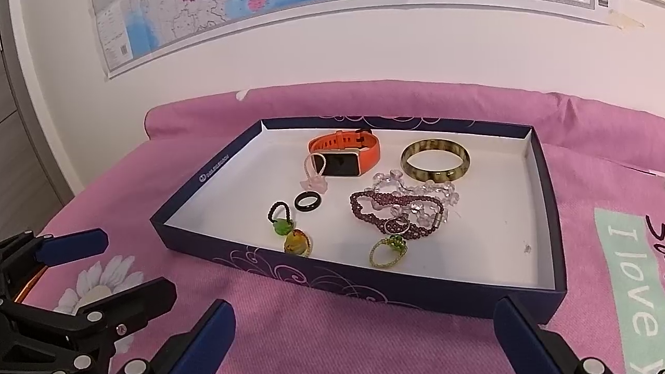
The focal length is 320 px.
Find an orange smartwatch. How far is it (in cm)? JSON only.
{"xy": [346, 151], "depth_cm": 26.8}
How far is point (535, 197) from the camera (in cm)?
22.4
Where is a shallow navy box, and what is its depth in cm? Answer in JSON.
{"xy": [235, 256], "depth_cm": 20.0}
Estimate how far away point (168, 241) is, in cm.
23.0
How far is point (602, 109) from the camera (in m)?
0.272
